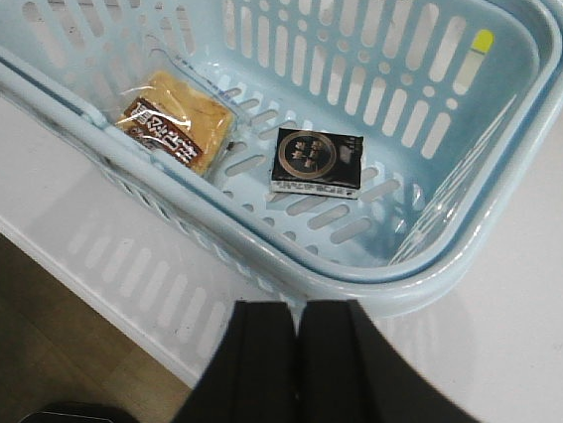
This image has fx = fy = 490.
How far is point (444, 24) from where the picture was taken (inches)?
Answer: The camera is 12.4 in from point (444, 24).
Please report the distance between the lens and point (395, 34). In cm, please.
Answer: Looks like 34.4 cm.
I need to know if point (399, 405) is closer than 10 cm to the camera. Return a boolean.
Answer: True
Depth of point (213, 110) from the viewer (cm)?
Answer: Looks like 40.1 cm.
